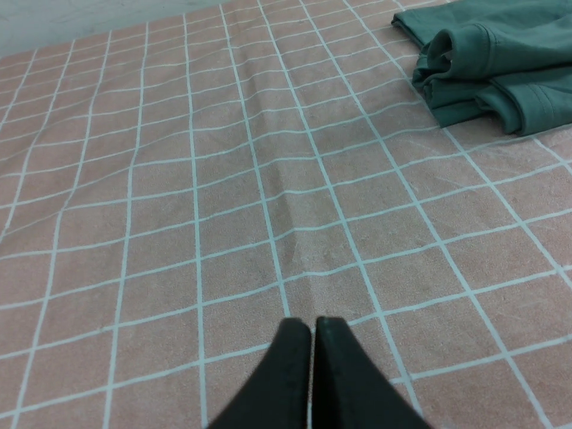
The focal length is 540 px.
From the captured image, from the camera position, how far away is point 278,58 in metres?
0.540

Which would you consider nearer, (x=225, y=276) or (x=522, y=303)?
(x=522, y=303)

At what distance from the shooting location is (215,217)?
0.365 metres

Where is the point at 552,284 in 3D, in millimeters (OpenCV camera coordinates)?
(135, 36, 271)

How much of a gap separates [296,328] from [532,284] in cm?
20.7

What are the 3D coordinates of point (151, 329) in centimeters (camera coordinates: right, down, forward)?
(-7.5, 6.4, 30.1)

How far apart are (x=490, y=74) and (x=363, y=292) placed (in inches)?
7.58

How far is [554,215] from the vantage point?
1.005 ft

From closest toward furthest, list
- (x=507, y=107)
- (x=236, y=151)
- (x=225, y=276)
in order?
(x=225, y=276)
(x=507, y=107)
(x=236, y=151)

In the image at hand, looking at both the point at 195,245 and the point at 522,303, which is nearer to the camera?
the point at 522,303

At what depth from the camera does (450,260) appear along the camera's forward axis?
295 mm

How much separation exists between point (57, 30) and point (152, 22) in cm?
13.6

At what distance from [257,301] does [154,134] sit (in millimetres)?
228

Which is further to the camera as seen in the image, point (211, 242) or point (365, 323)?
point (211, 242)

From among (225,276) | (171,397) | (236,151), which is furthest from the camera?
(236,151)

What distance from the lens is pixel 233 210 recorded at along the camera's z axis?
368mm

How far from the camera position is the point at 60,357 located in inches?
11.75

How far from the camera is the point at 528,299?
0.875 feet

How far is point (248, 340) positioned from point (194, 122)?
0.245 meters

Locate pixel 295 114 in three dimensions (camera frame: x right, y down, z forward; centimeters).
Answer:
(0.8, -8.3, 44.6)

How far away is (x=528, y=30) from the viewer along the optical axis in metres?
0.430

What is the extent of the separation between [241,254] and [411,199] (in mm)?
113

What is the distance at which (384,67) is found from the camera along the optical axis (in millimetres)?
484
